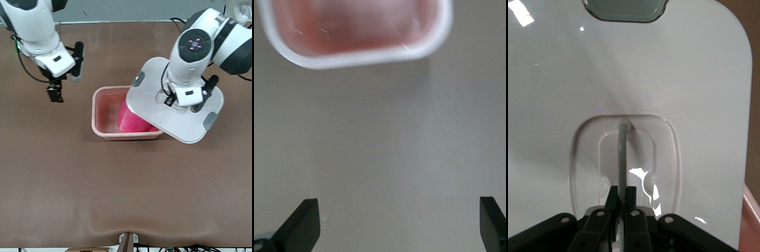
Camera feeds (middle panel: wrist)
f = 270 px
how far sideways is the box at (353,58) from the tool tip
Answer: left by 70 mm
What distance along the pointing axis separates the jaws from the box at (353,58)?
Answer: around 198 mm
